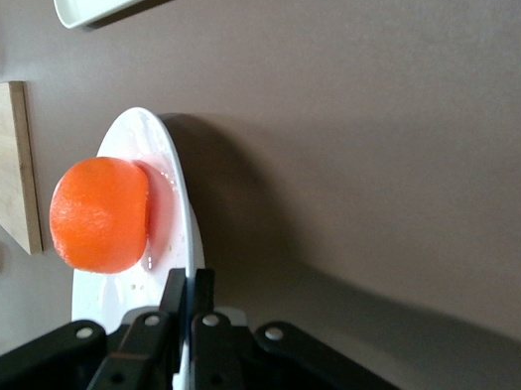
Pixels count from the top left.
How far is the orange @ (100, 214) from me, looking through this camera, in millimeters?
Maybe 209 millimeters.
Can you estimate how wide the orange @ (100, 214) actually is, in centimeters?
About 5.6 centimeters, judging by the image.
